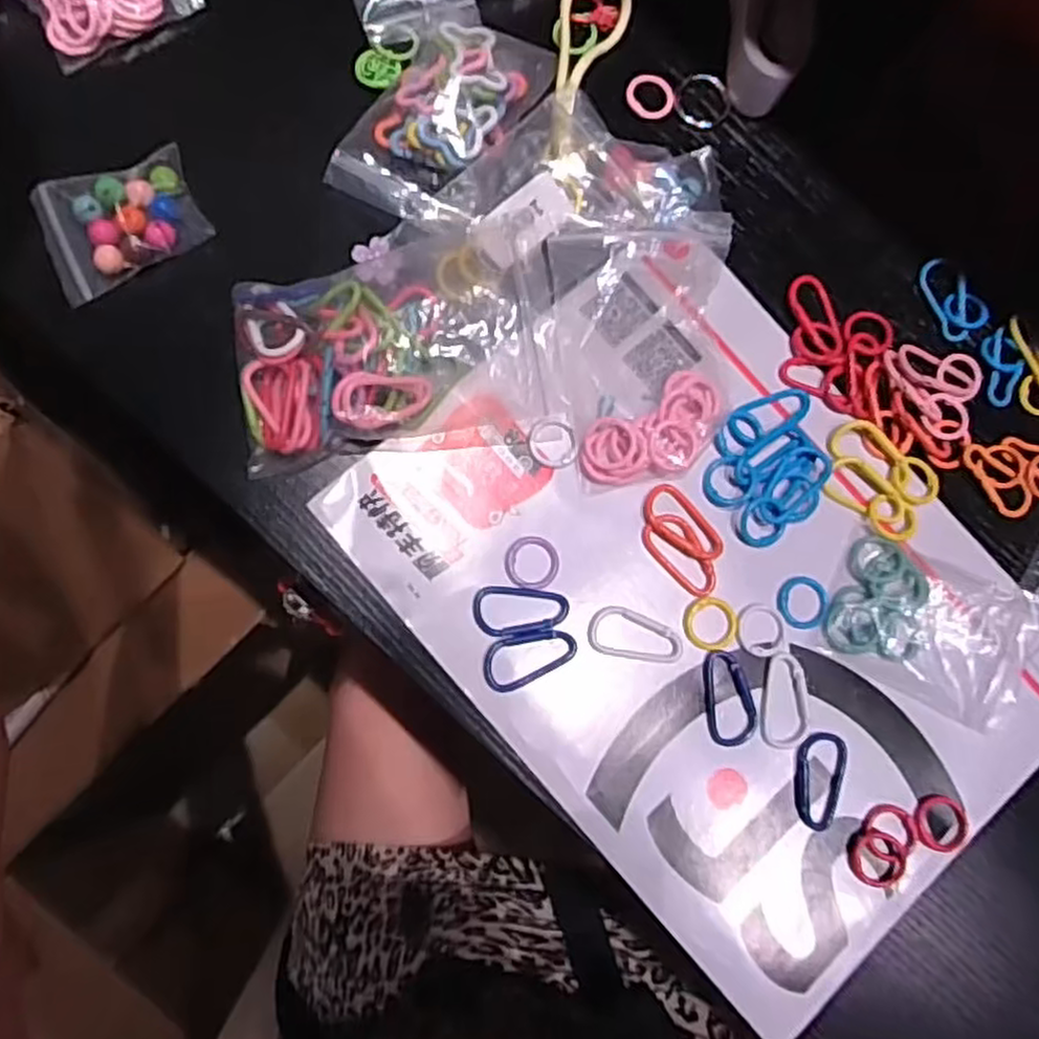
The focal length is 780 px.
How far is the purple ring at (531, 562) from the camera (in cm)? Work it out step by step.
Endpoints: (503, 562), (559, 562)
Physical size: about 2.7 cm
Apparent size = 559 - 503 = 56 px
Depth = focal length * physical size / apparent size = 780 * 2.7 / 56 = 37.6 cm
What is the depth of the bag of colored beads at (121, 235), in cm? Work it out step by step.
Endpoints: (47, 250), (189, 187)
Physical size: about 7.4 cm
Apparent size = sqrt((189 - 47)^2 + (250 - 187)^2) = 155 px
Depth = focal length * physical size / apparent size = 780 * 7.4 / 155 = 37.2 cm
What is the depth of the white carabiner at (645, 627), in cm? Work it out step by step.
Endpoints: (587, 627), (681, 645)
Physical size: about 4.6 cm
Apparent size = sqrt((681 - 587)^2 + (645 - 627)^2) = 96 px
Depth = focal length * physical size / apparent size = 780 * 4.6 / 96 = 37.4 cm
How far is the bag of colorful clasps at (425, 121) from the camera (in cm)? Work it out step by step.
Endpoints: (509, 35), (373, 206)
Physical size: about 10.9 cm
Apparent size = sqrt((509 - 373)^2 + (206 - 35)^2) = 218 px
Depth = focal length * physical size / apparent size = 780 * 10.9 / 218 = 39.0 cm
